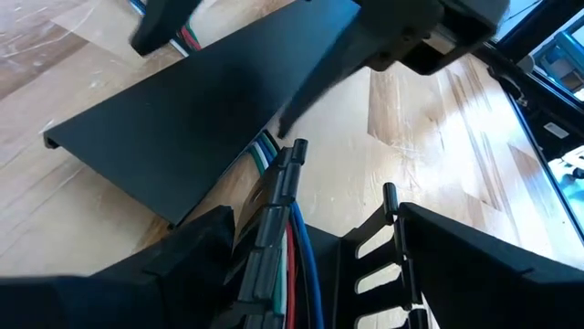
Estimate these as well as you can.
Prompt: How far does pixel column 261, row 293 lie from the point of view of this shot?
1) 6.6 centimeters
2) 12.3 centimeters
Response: 1

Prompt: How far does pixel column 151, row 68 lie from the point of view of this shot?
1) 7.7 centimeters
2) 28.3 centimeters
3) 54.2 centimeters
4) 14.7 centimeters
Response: 4

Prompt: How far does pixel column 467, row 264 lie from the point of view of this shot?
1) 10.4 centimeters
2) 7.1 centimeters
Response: 2

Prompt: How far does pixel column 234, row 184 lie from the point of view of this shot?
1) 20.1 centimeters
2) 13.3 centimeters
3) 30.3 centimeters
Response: 2

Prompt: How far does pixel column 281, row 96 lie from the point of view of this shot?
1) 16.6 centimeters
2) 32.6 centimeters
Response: 1

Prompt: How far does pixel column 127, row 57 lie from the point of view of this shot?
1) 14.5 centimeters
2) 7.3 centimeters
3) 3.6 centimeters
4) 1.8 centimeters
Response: 1

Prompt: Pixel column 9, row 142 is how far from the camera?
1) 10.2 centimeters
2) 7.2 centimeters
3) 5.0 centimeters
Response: 1

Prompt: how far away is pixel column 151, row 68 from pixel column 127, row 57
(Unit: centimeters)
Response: 1.2 centimeters

